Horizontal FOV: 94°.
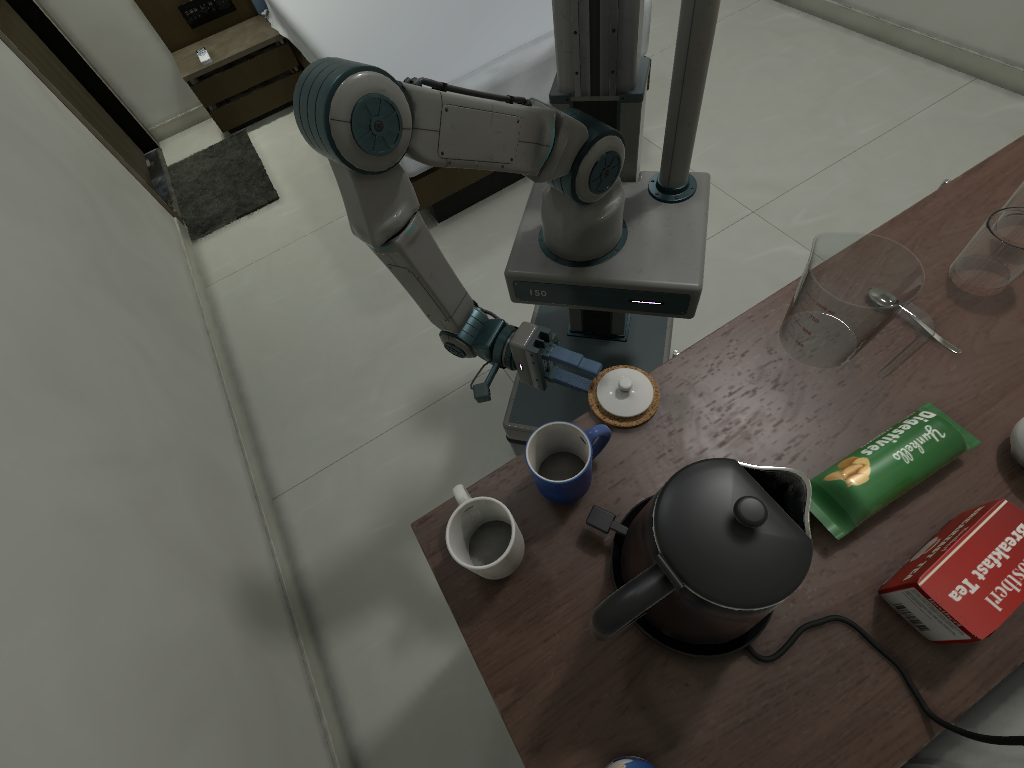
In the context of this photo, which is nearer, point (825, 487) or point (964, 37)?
point (825, 487)

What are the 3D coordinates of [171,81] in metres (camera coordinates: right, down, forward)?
(-2.007, -1.783, 2.796)

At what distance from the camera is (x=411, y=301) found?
196.0cm

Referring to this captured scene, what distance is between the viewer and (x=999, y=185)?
0.770 m

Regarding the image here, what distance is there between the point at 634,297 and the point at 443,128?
17.54 inches

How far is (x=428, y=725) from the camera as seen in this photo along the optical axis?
1.221 meters

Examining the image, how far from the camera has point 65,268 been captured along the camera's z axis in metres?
1.274

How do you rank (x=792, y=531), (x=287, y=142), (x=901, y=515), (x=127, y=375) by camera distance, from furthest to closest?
(x=287, y=142) > (x=127, y=375) > (x=901, y=515) > (x=792, y=531)

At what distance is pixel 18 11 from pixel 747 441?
3628 mm

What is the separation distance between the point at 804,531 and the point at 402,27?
239.7cm

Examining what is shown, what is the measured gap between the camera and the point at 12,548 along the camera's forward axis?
0.728 m

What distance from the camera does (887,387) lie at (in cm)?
63.5

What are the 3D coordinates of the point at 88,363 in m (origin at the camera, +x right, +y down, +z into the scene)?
(-1.018, -0.049, 1.140)

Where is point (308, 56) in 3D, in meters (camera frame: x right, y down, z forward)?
(-0.995, -1.601, 2.320)

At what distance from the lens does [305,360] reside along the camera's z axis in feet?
6.210

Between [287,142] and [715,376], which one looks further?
[287,142]

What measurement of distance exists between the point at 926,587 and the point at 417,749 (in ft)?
4.007

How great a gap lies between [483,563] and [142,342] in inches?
55.24

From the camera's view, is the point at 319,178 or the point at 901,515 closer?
the point at 901,515

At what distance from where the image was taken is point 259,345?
1972mm

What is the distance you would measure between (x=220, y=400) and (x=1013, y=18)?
134.77 inches

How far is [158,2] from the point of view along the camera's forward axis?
2.530 m

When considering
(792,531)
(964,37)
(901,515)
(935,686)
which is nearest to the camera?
(792,531)
